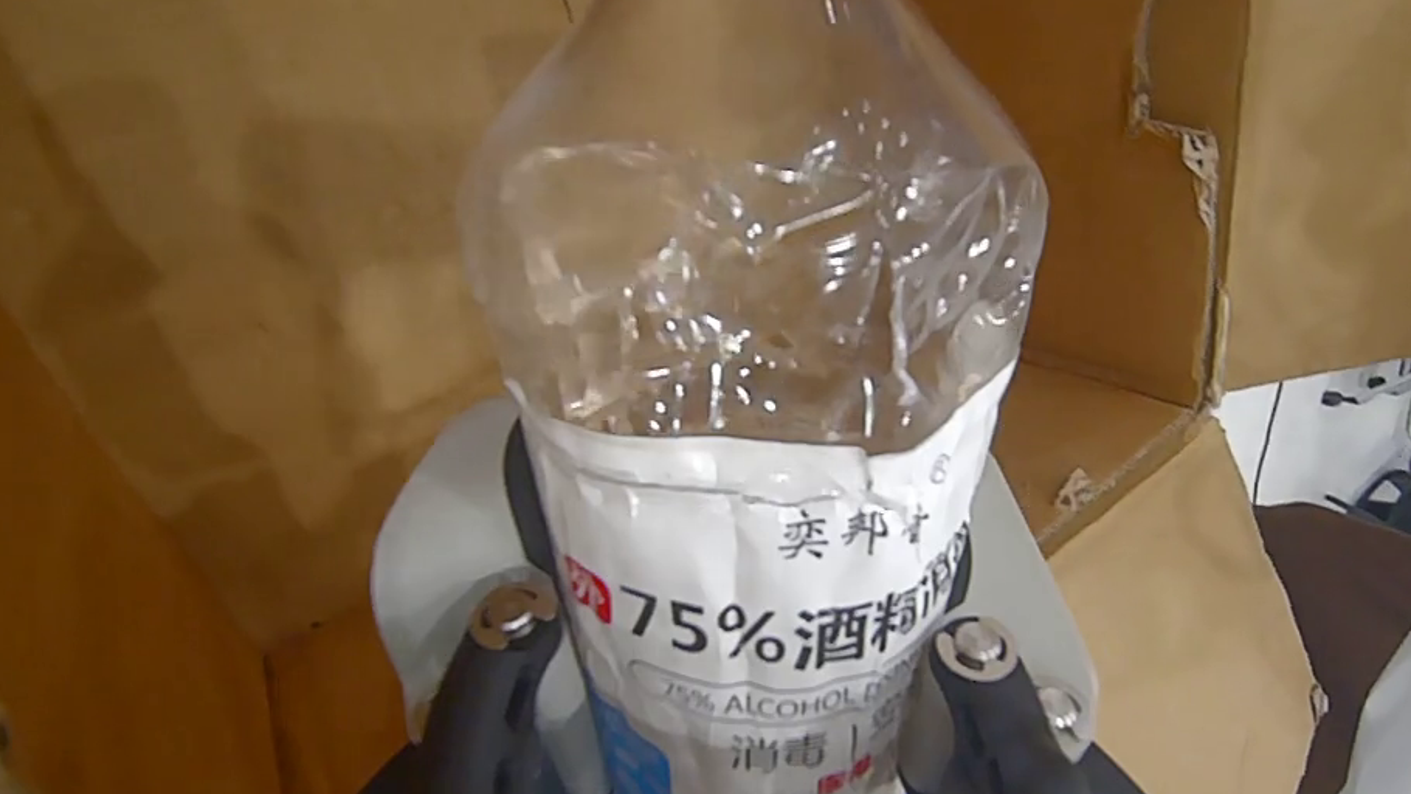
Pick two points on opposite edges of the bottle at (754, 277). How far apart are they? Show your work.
Actual size ≈ 6.0 cm
Endpoints: (461, 217), (1023, 332)
Apparent size = √((1023 − 461)² + (332 − 217)²) = 574 px
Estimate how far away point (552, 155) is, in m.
0.069
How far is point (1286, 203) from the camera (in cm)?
21.8
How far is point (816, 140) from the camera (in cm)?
6.6
